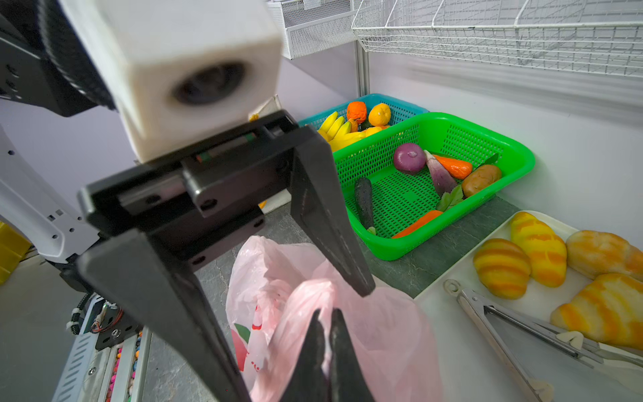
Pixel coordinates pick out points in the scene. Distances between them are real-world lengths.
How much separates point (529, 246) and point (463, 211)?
112mm

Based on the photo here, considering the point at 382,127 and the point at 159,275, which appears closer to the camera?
the point at 159,275

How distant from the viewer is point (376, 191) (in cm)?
53.9

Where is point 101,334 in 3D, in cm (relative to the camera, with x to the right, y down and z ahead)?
(-39.6, 23.5, 40.0)

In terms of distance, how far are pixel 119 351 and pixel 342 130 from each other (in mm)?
661

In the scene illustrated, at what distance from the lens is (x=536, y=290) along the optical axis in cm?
32.8

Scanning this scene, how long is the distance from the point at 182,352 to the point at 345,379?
6.1cm

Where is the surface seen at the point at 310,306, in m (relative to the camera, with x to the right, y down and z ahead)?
(-0.006, 0.047, 0.100)

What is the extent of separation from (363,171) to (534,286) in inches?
13.97

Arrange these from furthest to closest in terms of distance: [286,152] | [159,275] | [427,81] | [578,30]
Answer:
[427,81]
[578,30]
[286,152]
[159,275]

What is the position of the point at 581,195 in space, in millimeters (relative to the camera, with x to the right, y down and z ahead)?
(435, 5, 382)

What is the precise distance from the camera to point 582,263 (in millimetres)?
322

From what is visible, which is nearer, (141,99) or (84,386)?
(141,99)

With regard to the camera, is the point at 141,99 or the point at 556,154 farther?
the point at 556,154

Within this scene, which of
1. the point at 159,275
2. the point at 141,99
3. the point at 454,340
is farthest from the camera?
the point at 454,340

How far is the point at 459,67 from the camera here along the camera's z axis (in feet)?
1.64

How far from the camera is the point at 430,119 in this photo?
0.56 m

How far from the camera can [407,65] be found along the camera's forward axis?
2.056ft

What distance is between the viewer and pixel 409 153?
52.5cm

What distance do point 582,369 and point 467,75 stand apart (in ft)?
1.60

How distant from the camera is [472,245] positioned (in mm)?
403

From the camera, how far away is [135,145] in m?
0.08

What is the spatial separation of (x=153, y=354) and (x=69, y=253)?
0.19m
